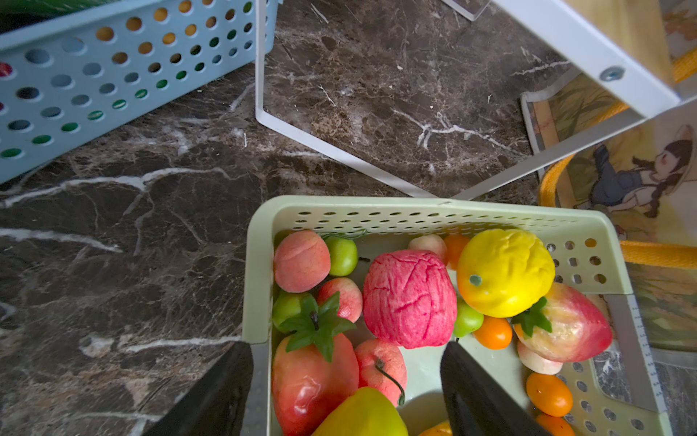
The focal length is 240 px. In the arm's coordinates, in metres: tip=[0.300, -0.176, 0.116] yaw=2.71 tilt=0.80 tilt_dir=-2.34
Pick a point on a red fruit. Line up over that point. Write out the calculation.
Red fruit: at (313, 385)
Going straight down, the gripper lands at: (313, 336)
Gap right in the image ≈ 0.001 m
Gap up in the image ≈ -0.025 m
Image right, in the arm's axes = (cos(yaw), sin(yaw)) = (cos(2.71), sin(2.71)) = (-0.908, 0.418)
Image up, in the arm's axes = (-sin(yaw), cos(yaw)) = (-0.418, -0.908)
Move = gap right × image right + gap up × image up = 0.001 × (-0.908, 0.418) + (-0.025) × (-0.418, -0.908) = (0.010, 0.023) m
Target = tip + move = (0.300, -0.176) + (0.010, 0.023) = (0.310, -0.153) m
Length of the move = √(0.010² + 0.023²) = 0.025 m
Lined up before moving (within 0.02 m)? 0.025 ≥ 0.02, so no
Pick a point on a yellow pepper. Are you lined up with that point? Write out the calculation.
Yellow pepper: at (366, 415)
Going straight down, the gripper lands at: (313, 336)
Gap right in the image ≈ 0.019 m
Gap up in the image ≈ -0.029 m
Image right, in the arm's axes = (cos(yaw), sin(yaw)) = (cos(2.71), sin(2.71)) = (-0.908, 0.418)
Image up, in the arm's axes = (-sin(yaw), cos(yaw)) = (-0.418, -0.908)
Move = gap right × image right + gap up × image up = 0.019 × (-0.908, 0.418) + (-0.029) × (-0.418, -0.908) = (-0.005, 0.034) m
Target = tip + move = (0.300, -0.176) + (-0.005, 0.034) = (0.295, -0.142) m
Length of the move = √((-0.005)² + 0.034²) = 0.034 m
Lined up (within 0.02 m)? 0.034 ≥ 0.02, so no
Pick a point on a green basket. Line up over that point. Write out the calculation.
Green basket: at (577, 233)
Going straight down, the gripper lands at: (313, 336)
Gap right in the image ≈ 0.241 m
Gap up in the image ≈ 0.070 m
Image right, in the arm's axes = (cos(yaw), sin(yaw)) = (cos(2.71), sin(2.71)) = (-0.908, 0.418)
Image up, in the arm's axes = (-sin(yaw), cos(yaw)) = (-0.418, -0.908)
Move = gap right × image right + gap up × image up = 0.241 × (-0.908, 0.418) + 0.070 × (-0.418, -0.908) = (-0.248, 0.037) m
Target = tip + move = (0.300, -0.176) + (-0.248, 0.037) = (0.052, -0.139) m
Length of the move = √((-0.248)² + 0.037²) = 0.251 m
Lined up before moving (within 0.02 m)? 0.251 ≥ 0.02, so no
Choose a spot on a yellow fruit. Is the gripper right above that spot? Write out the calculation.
Yellow fruit: at (506, 264)
Going straight down, the gripper lands at: (313, 336)
Gap right in the image ≈ 0.111 m
Gap up in the image ≈ 0.038 m
Image right, in the arm's axes = (cos(yaw), sin(yaw)) = (cos(2.71), sin(2.71)) = (-0.908, 0.418)
Image up, in the arm's axes = (-sin(yaw), cos(yaw)) = (-0.418, -0.908)
Move = gap right × image right + gap up × image up = 0.111 × (-0.908, 0.418) + 0.038 × (-0.418, -0.908) = (-0.117, 0.012) m
Target = tip + move = (0.300, -0.176) + (-0.117, 0.012) = (0.183, -0.164) m
Length of the move = √((-0.117)² + 0.012²) = 0.118 m
Lined up (within 0.02 m)? 0.118 ≥ 0.02, so no
